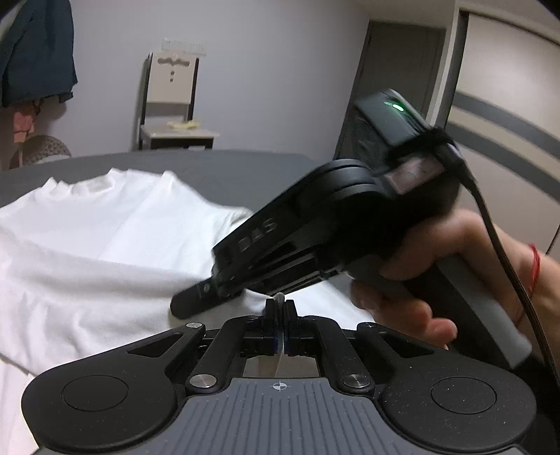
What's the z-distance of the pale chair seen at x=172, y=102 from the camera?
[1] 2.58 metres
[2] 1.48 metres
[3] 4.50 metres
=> 2
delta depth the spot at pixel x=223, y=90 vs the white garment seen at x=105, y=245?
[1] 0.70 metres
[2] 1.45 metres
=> 2
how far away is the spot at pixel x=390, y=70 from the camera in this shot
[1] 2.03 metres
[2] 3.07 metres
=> 1
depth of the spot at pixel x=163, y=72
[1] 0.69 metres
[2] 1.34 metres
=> 2
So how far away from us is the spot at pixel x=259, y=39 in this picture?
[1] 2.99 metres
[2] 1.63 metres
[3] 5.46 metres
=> 2
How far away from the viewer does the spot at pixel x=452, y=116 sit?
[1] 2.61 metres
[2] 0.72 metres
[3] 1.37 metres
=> 3
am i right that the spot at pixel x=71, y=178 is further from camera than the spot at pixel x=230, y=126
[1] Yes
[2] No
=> 2
